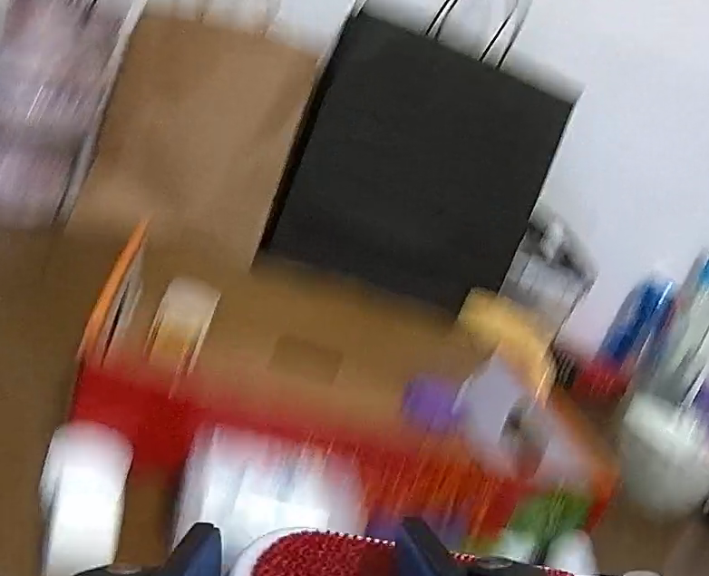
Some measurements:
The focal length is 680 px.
proximity winner the spot at pixel column 165, row 428 vs the spot at pixel column 105, row 274: The spot at pixel column 165, row 428.
the spot at pixel column 316, row 30 camera range: 73.6 centimeters.
the spot at pixel column 366, row 16 observed depth: 64.6 centimeters.
the spot at pixel column 391, row 76 depth estimate: 66.4 centimeters.
sensor-to-spot at pixel column 665, row 245 distance: 88.4 centimeters.
depth of the spot at pixel column 454, row 436: 55.1 centimeters.
